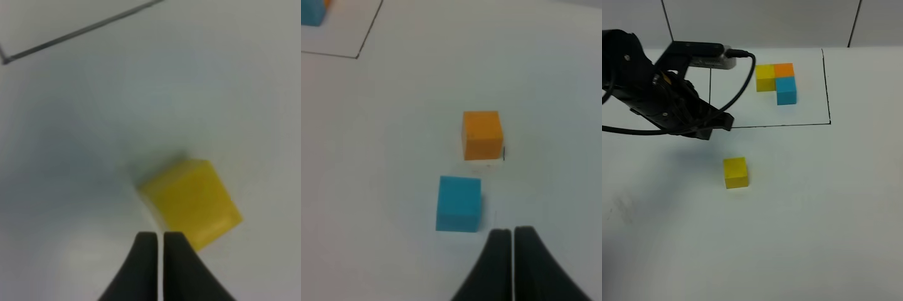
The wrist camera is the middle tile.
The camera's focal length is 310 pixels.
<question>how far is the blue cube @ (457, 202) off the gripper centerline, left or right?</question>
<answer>4.1 cm to the left.</answer>
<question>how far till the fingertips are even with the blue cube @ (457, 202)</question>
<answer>20.1 cm.</answer>
